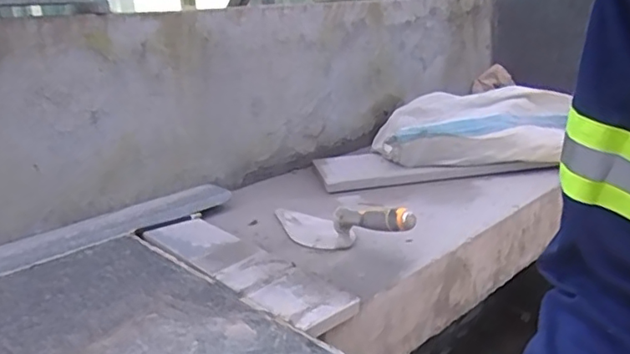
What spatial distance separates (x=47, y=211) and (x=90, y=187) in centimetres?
7.5

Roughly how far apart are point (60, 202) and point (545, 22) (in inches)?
54.90

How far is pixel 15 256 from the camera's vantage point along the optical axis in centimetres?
76.2

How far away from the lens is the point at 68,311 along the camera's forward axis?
2.067ft

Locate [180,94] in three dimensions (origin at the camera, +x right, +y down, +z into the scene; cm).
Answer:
(-23.9, -14.7, 95.5)

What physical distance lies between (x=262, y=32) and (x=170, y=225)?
1.455 ft

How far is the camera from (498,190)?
99.9 cm

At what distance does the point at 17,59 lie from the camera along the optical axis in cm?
76.6

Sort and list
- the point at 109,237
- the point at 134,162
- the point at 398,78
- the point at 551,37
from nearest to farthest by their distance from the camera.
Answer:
the point at 109,237, the point at 134,162, the point at 398,78, the point at 551,37

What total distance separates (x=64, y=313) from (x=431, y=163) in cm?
71.7

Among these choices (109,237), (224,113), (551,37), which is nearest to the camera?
(109,237)

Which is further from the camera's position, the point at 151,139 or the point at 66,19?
the point at 151,139

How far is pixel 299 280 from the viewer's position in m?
0.688

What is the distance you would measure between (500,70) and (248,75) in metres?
0.877

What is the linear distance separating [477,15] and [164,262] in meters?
1.275

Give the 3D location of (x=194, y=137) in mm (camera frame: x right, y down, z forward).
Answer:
(-223, -73, 991)

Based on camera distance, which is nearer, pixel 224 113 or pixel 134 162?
pixel 134 162

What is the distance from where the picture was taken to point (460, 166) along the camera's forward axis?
1068 mm

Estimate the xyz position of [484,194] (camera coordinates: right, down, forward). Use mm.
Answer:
(313, 33, 989)

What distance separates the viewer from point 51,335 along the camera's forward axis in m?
0.586

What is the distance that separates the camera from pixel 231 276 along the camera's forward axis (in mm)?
705

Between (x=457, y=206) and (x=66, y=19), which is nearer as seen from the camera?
(x=66, y=19)

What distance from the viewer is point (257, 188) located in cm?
110.6
